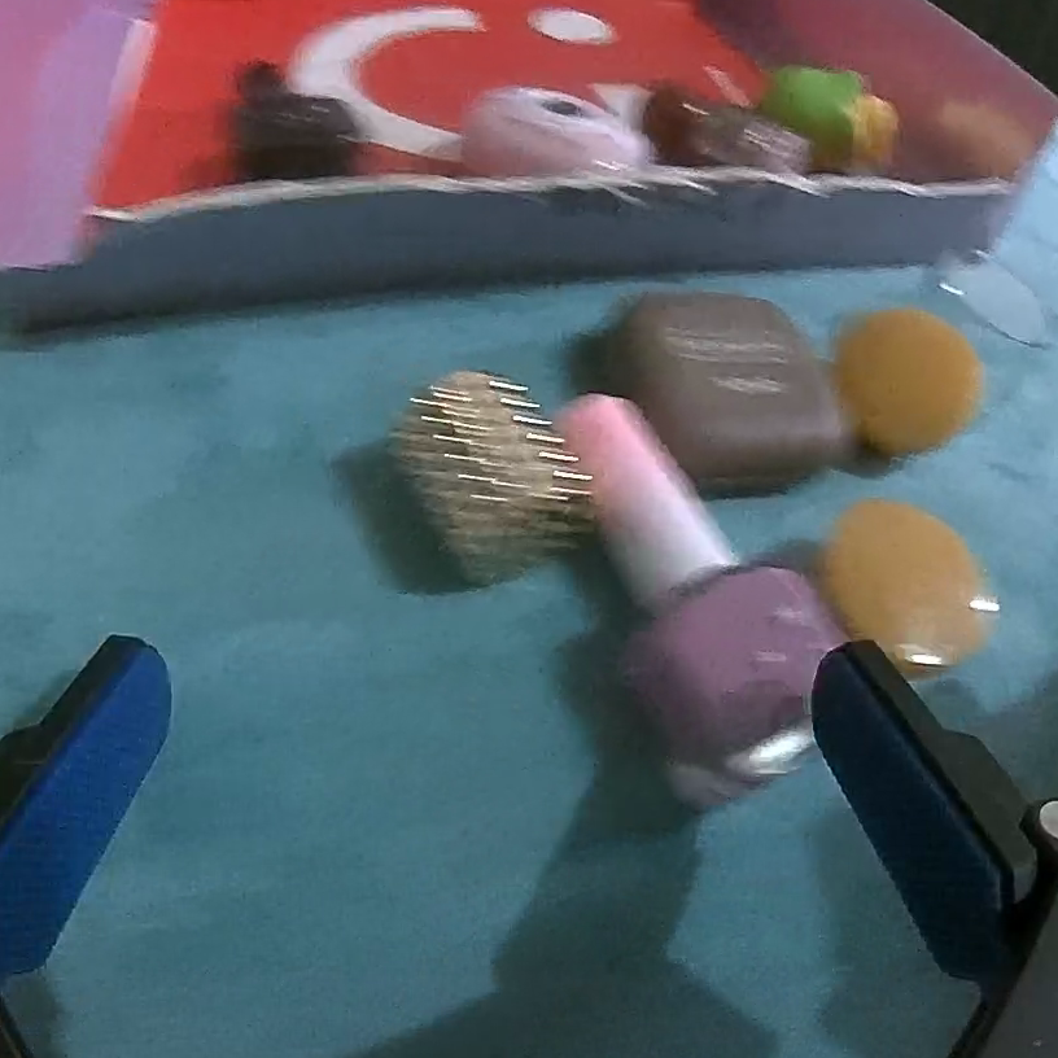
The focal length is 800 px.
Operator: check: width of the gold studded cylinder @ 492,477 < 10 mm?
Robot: No.
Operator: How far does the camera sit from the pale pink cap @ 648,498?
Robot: Roughly 139 mm.
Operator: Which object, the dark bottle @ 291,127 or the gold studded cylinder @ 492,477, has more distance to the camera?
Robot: The dark bottle.
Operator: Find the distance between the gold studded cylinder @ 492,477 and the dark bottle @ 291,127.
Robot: Roughly 113 mm.
